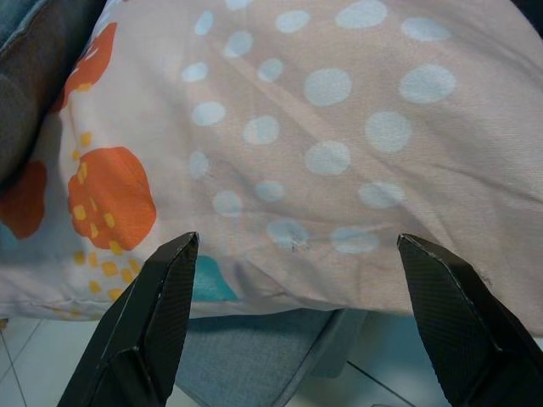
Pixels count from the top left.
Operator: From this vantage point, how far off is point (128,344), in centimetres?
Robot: 6.7 centimetres
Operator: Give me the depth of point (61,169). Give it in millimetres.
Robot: 224 millimetres
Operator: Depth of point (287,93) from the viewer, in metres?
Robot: 0.138 metres
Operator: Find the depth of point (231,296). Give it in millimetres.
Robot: 174 millimetres
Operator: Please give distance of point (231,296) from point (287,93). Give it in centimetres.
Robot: 10.2 centimetres
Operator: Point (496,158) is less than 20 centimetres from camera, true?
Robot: Yes
